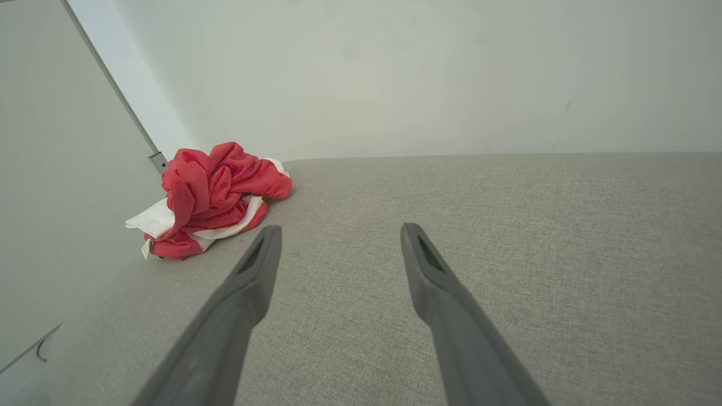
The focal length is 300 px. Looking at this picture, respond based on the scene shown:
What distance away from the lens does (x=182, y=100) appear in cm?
101.8

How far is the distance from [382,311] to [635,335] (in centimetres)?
14.3

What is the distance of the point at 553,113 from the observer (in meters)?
0.492

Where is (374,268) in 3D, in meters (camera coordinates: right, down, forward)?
(0.011, 0.055, 0.247)

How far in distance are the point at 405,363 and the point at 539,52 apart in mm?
494

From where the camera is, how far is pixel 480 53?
1.653 ft

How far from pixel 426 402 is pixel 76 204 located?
3.752 feet

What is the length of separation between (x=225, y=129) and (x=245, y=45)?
1.013 feet

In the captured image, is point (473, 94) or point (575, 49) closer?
point (575, 49)

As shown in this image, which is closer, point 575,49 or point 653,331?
point 653,331

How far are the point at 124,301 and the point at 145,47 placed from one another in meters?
0.979

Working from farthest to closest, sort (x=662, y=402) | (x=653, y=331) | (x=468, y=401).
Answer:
(x=653, y=331)
(x=662, y=402)
(x=468, y=401)

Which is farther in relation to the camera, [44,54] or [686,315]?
[44,54]

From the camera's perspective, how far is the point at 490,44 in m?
0.491

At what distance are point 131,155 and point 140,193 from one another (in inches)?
5.09

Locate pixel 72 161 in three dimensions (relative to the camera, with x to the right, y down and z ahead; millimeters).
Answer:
(-859, -126, 852)

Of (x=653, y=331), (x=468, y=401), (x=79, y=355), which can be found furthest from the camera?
(x=79, y=355)

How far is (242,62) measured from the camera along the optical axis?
0.788 meters

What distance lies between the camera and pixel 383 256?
0.257m

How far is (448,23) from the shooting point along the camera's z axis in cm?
50.8

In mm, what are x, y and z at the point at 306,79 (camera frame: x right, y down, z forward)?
(-126, -286, 709)

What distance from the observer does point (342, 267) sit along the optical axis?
26.1 cm

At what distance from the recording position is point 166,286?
1.119 ft
